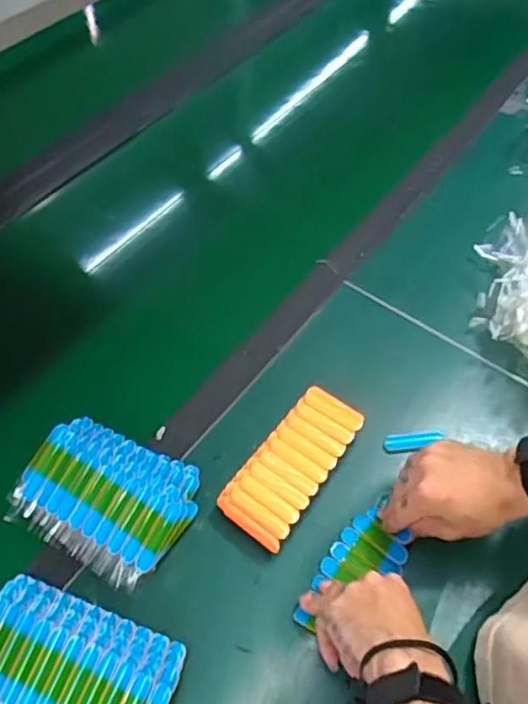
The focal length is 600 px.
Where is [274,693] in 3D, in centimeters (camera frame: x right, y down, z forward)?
(0.9, 28.2, 53.3)

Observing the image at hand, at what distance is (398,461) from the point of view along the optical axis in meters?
0.64

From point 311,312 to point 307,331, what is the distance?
37 millimetres

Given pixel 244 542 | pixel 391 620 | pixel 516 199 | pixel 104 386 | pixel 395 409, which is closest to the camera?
pixel 391 620

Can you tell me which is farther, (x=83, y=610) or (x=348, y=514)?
(x=348, y=514)

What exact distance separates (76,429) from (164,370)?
88.4 cm

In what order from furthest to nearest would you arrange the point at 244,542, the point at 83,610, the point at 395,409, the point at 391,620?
1. the point at 395,409
2. the point at 244,542
3. the point at 83,610
4. the point at 391,620

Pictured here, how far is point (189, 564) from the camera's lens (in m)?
0.58

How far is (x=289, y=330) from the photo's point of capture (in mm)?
736

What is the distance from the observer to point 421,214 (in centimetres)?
85.0

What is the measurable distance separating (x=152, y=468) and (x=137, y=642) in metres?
0.15

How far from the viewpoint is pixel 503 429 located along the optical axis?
65.0 centimetres

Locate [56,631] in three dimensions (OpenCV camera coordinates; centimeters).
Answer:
(-17.2, 22.8, 52.0)

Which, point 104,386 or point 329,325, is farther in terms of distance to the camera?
point 104,386

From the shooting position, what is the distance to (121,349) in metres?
1.41

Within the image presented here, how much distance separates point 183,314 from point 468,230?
98.9 cm

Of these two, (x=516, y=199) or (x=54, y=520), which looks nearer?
(x=54, y=520)

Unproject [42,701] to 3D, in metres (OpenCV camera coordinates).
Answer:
(-0.174, 0.272, 0.500)

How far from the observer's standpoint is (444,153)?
0.92m

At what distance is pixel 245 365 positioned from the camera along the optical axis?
71.4 centimetres

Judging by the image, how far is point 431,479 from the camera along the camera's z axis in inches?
20.25

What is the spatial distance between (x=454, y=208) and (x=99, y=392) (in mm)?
854

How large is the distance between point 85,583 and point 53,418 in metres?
0.67
